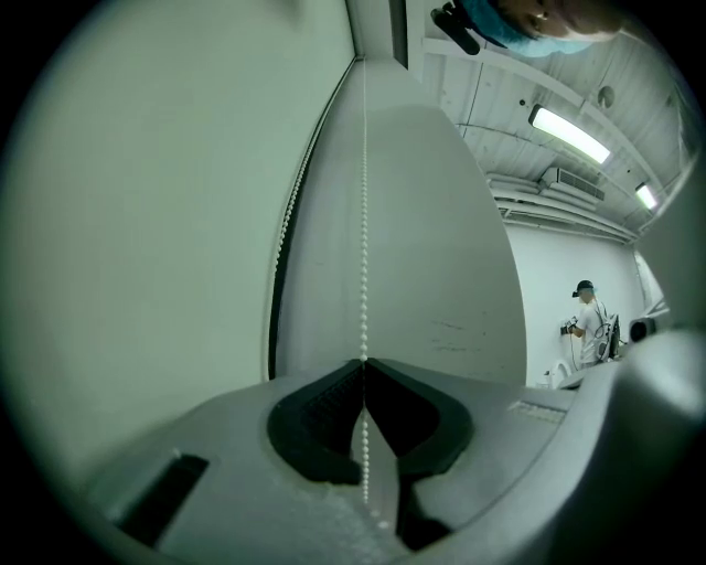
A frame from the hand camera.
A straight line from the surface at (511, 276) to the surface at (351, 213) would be 0.167 m long.
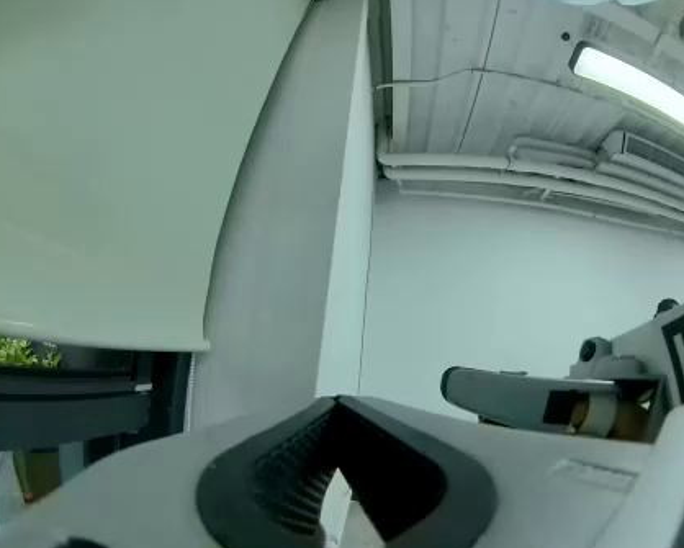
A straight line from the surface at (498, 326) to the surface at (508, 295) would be 0.253 m long.
